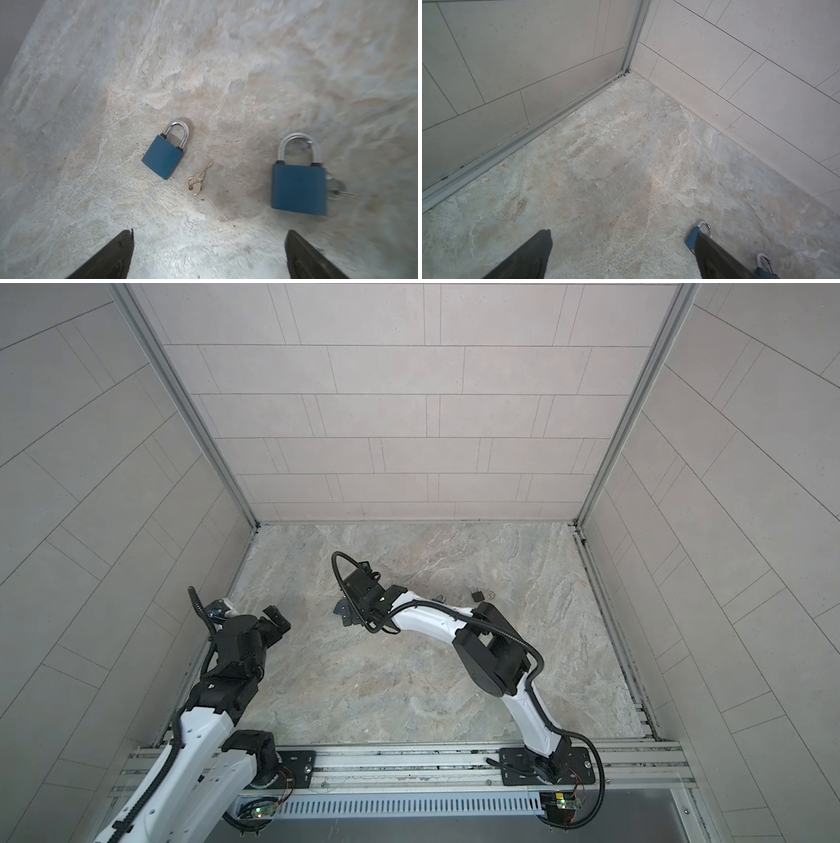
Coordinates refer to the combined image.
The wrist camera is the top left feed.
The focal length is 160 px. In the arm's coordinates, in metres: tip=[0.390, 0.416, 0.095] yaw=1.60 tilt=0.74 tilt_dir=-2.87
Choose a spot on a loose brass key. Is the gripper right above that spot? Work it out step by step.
Loose brass key: pixel (198, 179)
Spot straight below the gripper: (218, 220)
Gap right in the picture ≈ -0.022 m
Gap up in the picture ≈ 0.040 m
Picture right, in the arm's axes = (cos(yaw), sin(yaw)) = (cos(1.60), sin(1.60)) = (-0.029, 1.000)
Picture up, in the arm's axes = (-sin(yaw), cos(yaw)) = (-1.000, -0.029)
Move = gap right × picture right + gap up × picture up = -0.022 × (-0.029, 1.000) + 0.040 × (-1.000, -0.029) = (-0.039, -0.023) m
Goal = tip + move = (0.390, 0.416) + (-0.039, -0.023) = (0.351, 0.393) m
Length of the move = √((-0.039)² + (-0.023)²) = 0.045 m
Lined up (within 0.02 m)? 0.045 ≥ 0.02, so no
